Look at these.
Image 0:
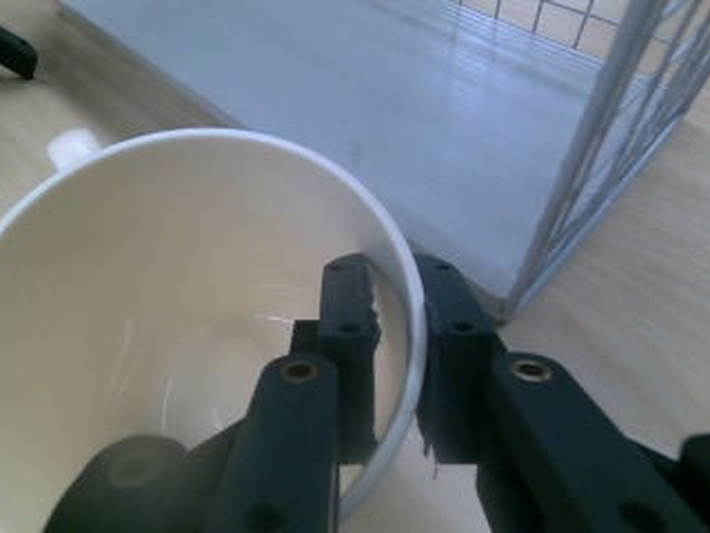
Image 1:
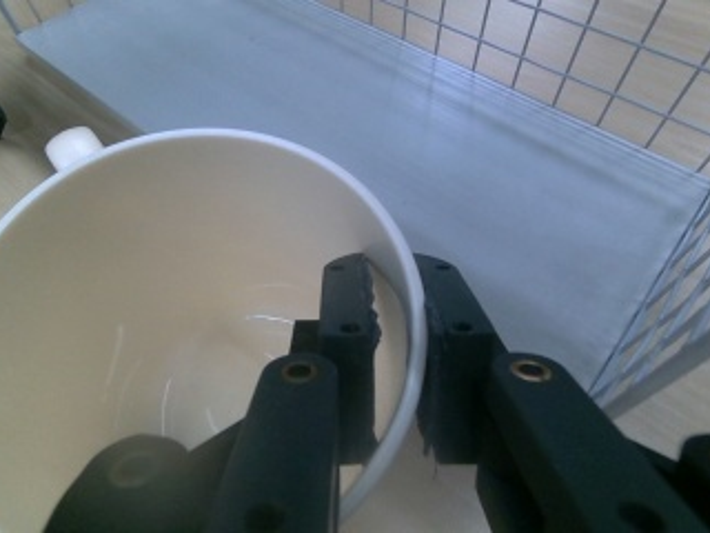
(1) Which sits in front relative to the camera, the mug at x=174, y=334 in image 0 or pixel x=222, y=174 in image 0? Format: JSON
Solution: {"value": "pixel x=222, y=174 in image 0"}
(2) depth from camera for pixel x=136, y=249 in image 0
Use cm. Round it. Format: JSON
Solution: {"value_cm": 14}
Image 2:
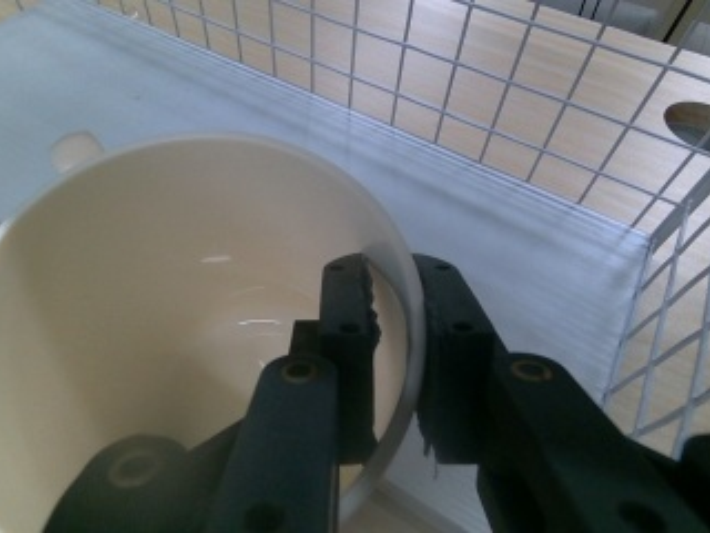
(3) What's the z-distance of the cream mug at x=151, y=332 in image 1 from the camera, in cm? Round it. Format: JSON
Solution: {"value_cm": 17}
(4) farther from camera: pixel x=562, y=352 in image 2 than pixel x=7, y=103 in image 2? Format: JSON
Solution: {"value": false}
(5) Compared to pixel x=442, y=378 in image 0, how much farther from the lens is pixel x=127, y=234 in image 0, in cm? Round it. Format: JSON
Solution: {"value_cm": 6}
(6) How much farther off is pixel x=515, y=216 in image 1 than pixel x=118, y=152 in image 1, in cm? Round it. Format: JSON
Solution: {"value_cm": 11}
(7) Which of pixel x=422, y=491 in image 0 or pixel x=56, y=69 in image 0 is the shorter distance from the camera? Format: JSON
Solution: {"value": "pixel x=422, y=491 in image 0"}
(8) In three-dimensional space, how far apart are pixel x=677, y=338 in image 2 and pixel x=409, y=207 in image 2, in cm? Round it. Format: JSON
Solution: {"value_cm": 13}
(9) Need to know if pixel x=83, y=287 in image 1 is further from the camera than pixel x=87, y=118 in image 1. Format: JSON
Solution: {"value": false}
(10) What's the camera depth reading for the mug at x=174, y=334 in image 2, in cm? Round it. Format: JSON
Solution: {"value_cm": 17}
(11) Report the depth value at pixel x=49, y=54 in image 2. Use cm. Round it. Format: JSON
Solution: {"value_cm": 28}
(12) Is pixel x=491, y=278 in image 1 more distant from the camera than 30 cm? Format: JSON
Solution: {"value": false}
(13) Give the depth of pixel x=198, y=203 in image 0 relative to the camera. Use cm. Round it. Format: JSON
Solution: {"value_cm": 14}
